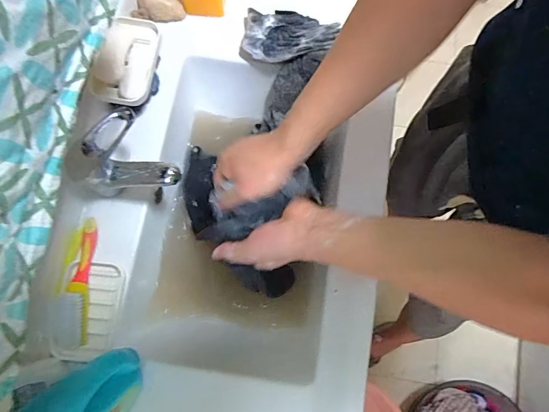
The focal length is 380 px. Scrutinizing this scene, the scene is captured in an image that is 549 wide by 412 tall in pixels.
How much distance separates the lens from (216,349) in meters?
0.556

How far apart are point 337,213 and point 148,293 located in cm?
35.5

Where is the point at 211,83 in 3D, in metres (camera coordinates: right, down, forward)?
(-0.107, -0.209, 0.655)

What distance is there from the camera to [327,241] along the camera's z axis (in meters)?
0.412

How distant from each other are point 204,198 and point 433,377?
3.404 feet

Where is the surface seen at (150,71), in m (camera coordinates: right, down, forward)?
(-0.191, -0.207, 0.591)

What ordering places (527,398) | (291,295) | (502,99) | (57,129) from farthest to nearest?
(527,398)
(291,295)
(502,99)
(57,129)

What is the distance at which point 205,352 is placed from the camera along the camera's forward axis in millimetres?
550

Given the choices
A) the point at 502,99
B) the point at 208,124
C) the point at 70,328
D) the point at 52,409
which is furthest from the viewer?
the point at 208,124

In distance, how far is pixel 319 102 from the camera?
394mm

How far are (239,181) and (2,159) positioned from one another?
24.7 cm

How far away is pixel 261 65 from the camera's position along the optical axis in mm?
634

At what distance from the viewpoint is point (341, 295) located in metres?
0.539

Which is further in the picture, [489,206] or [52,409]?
[489,206]

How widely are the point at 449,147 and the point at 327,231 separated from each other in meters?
0.272

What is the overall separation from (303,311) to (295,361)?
0.088 m

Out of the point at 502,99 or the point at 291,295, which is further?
the point at 291,295

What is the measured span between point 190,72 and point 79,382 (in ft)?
1.556

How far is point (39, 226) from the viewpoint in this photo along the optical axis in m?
0.274

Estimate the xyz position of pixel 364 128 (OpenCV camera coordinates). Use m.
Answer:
(0.139, -0.119, 0.589)

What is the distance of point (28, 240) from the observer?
267mm

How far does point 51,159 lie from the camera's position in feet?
0.908

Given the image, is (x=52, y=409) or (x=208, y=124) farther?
(x=208, y=124)
